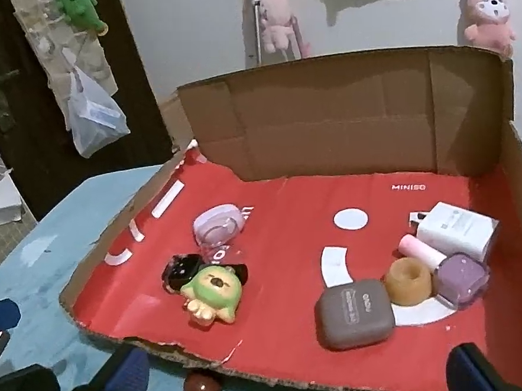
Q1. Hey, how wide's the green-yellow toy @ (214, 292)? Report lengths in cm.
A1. Looks like 4 cm.

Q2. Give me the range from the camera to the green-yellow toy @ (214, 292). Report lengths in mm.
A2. 265 mm, roughly.

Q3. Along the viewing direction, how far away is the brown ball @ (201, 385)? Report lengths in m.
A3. Roughly 0.22 m.

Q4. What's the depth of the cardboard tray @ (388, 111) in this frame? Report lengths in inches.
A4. It's 13 in away.

